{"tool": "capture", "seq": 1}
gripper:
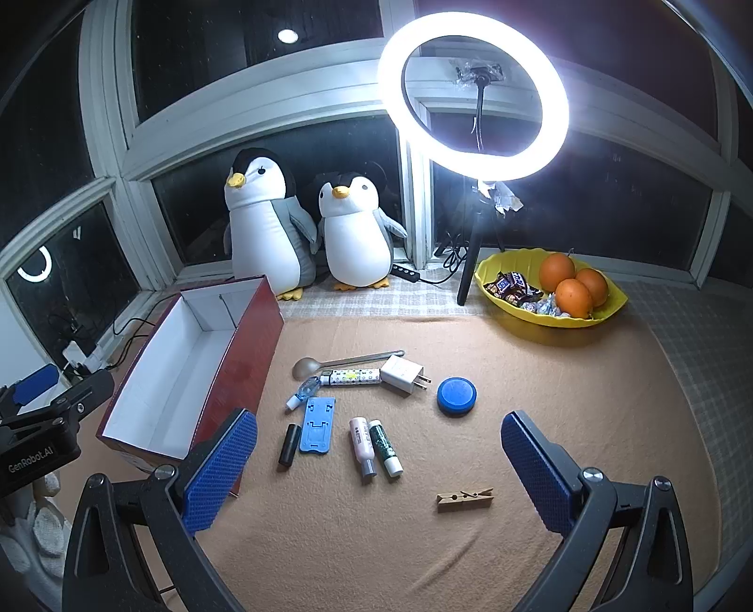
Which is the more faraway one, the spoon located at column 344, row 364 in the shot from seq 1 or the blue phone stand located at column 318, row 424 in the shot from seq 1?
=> the spoon
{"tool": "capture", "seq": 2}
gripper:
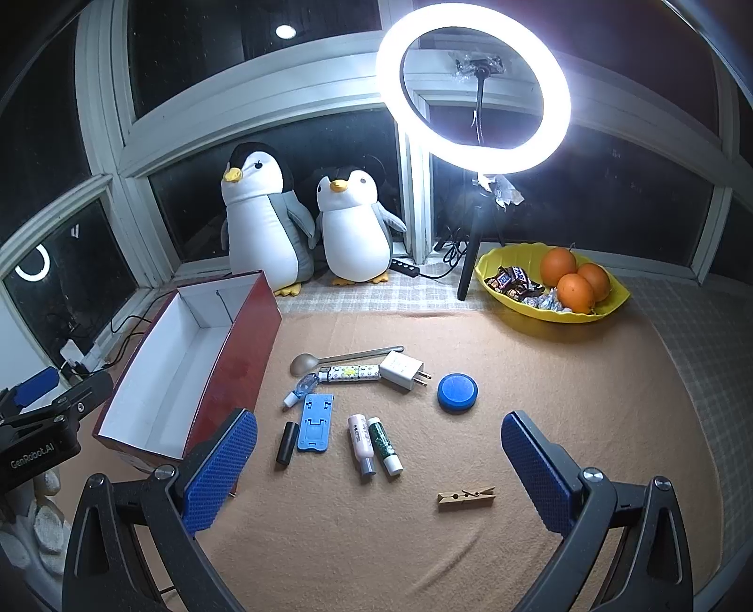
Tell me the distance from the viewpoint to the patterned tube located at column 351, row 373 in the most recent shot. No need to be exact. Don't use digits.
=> thirty-eight centimetres
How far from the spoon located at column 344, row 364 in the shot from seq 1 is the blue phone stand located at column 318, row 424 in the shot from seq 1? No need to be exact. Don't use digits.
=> eleven centimetres
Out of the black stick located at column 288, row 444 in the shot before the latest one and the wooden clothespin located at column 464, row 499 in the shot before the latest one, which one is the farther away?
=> the black stick
